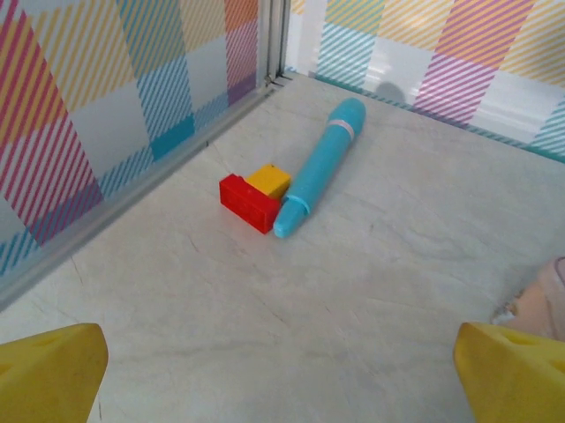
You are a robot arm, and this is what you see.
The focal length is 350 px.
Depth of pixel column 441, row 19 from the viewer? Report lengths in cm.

Roughly 46.0 cm from the viewpoint.

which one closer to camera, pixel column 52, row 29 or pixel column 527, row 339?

Going with pixel column 527, row 339.

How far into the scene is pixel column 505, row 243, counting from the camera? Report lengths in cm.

It's about 36.0 cm away.

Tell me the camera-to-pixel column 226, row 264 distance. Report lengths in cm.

Roughly 31.9 cm.

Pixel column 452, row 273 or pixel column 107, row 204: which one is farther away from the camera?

Pixel column 107, row 204, it's more distant.

